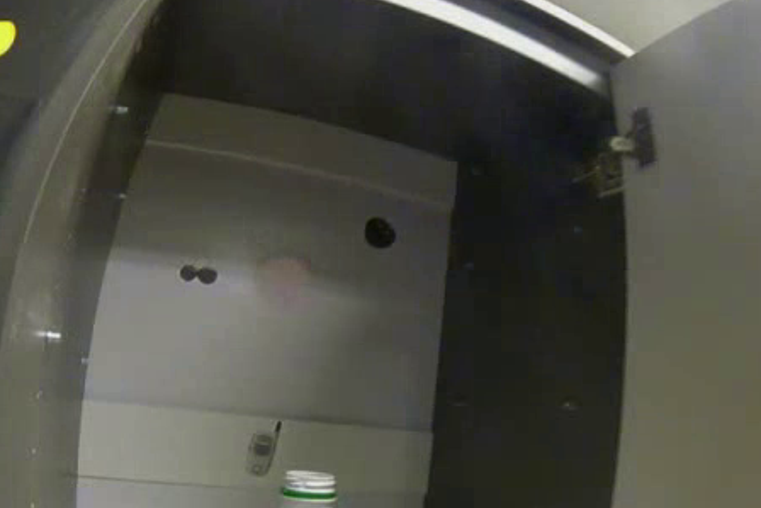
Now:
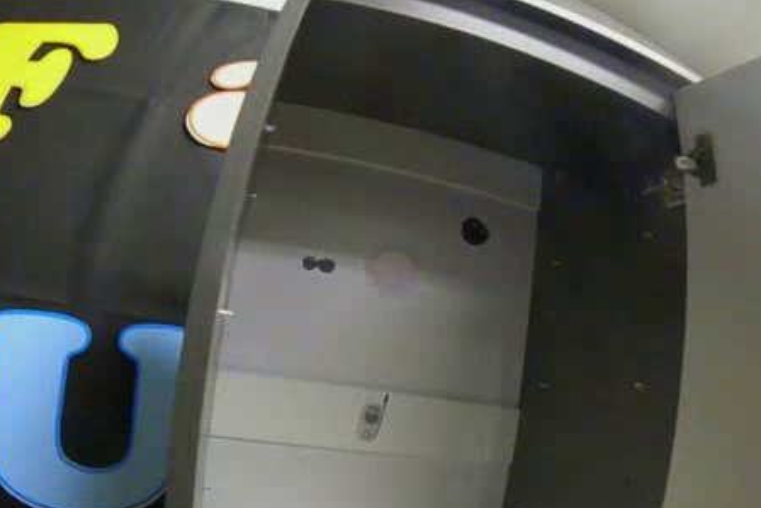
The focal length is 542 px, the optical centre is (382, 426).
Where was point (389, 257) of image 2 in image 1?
[281, 264]
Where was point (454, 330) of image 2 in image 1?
[354, 344]
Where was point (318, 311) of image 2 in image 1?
[198, 328]
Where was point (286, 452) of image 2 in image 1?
[165, 491]
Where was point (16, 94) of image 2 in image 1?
out of view
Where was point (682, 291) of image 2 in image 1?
[620, 291]
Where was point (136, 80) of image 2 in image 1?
[27, 80]
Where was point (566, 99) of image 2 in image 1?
[483, 76]
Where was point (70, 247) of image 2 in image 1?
out of view
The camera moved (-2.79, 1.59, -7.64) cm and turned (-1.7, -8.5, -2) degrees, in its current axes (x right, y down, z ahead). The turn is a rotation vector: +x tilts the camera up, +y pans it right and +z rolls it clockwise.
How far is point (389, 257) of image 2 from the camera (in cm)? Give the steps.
Match in image 1: (281, 264)
Lens distortion: too large to triangulate
Estimated depth ≈ 59.5 cm
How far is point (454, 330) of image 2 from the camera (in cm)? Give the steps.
Match in image 1: (354, 344)
Lens distortion: too large to triangulate
Estimated depth ≈ 62.3 cm
